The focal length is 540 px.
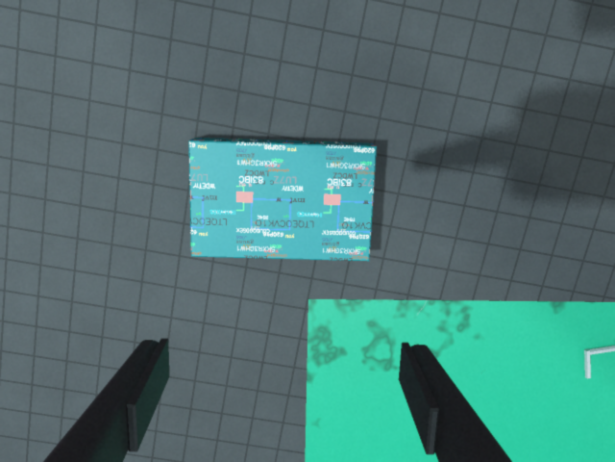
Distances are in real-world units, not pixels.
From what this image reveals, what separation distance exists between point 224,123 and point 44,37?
0.126 m

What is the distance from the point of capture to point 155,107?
361 mm

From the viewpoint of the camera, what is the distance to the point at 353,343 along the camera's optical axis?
40.6cm

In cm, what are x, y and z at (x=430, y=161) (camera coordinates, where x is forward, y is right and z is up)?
(37.4, 8.5, 4.8)

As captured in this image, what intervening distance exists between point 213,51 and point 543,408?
361 millimetres

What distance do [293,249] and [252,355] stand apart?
9.9 centimetres

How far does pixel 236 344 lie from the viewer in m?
0.404

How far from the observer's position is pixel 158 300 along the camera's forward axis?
394 millimetres

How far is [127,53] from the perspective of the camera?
13.87 inches

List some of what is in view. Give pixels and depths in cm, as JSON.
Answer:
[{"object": "box", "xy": [281, 198], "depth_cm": 35.2}]

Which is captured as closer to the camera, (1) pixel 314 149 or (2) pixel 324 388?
(1) pixel 314 149

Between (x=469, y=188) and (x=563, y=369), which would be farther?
(x=563, y=369)

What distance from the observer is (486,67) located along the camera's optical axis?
0.360 metres

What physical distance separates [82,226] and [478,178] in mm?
279

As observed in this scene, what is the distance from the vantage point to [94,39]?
35.0cm

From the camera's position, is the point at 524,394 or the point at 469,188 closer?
the point at 469,188

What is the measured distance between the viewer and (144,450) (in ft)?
1.394

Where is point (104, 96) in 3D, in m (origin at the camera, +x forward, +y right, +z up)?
(0.359, -0.134, 0.089)
